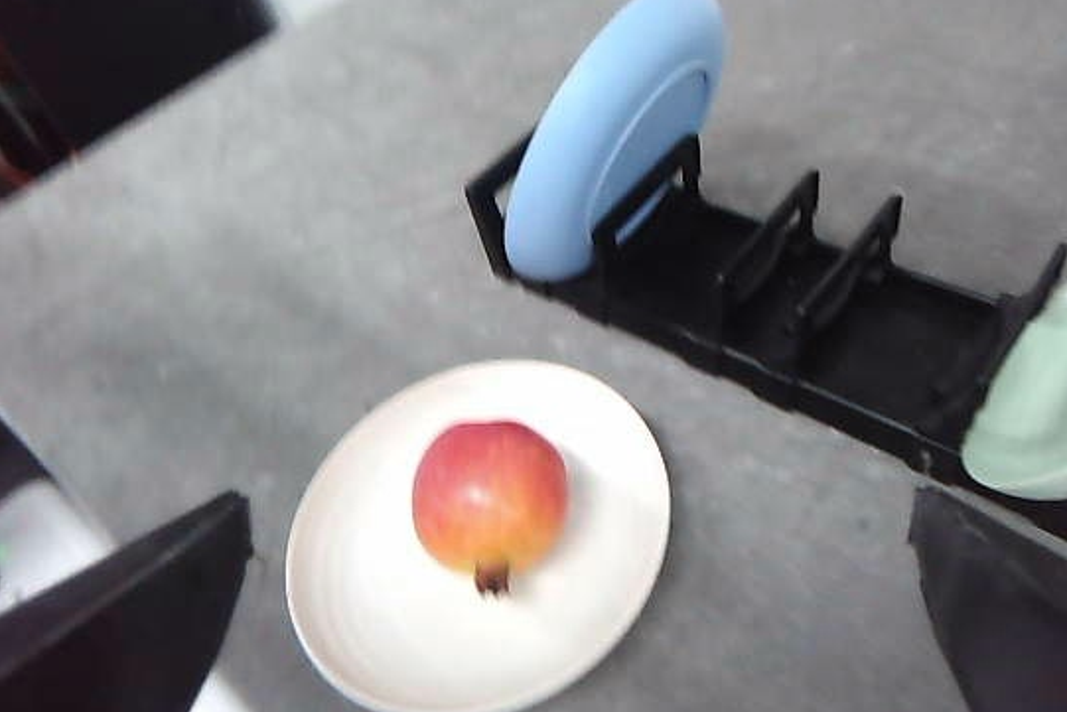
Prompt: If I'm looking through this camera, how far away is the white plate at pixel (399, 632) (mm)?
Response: 441 millimeters

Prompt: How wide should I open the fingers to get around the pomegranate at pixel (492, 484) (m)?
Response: 0.076 meters

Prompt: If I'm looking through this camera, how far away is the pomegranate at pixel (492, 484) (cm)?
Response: 41.3 centimeters

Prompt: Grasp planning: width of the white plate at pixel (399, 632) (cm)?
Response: 20.0 centimeters

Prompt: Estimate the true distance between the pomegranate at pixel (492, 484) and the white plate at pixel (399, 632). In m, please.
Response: 0.096 meters

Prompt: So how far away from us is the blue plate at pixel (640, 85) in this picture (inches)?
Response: 18.1 inches

